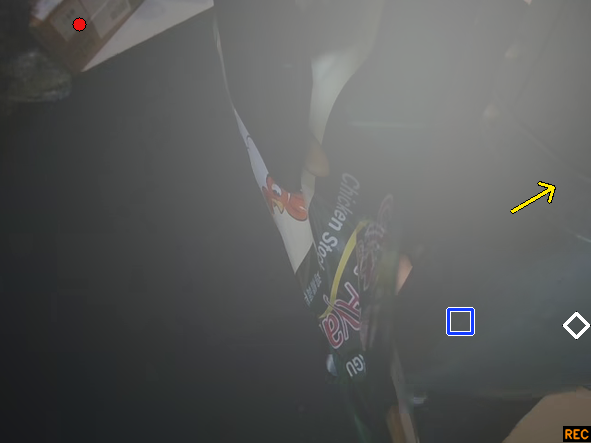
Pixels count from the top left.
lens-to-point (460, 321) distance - 7 inches
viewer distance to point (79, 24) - 21 inches
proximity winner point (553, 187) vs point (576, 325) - point (553, 187)
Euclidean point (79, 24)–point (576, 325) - 26 inches
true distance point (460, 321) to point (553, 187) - 3 inches
